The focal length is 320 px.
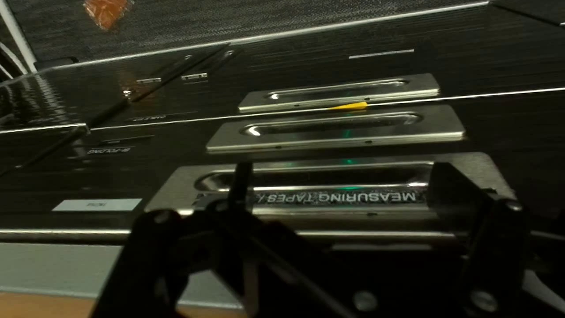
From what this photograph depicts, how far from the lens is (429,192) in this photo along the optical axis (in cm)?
16.5

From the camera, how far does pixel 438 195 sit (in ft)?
0.50

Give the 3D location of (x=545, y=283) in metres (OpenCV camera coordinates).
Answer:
(0.092, 0.043, 0.114)

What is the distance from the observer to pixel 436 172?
0.16 meters

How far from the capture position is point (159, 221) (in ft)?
0.34

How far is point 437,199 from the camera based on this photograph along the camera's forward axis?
15.4 centimetres

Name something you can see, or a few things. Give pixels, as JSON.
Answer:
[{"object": "handle plate", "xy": [339, 197]}]

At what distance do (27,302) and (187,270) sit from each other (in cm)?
12.6

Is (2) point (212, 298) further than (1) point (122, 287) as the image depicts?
Yes

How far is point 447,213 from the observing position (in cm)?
14.4

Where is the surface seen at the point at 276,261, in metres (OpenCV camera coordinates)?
(-0.002, 0.026, 0.082)

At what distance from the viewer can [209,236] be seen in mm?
111

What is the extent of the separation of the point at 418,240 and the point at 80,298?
16.9cm

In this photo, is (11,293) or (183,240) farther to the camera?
(11,293)

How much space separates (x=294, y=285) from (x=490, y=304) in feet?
0.14

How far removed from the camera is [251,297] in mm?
100

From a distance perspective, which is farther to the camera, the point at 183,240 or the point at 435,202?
the point at 435,202
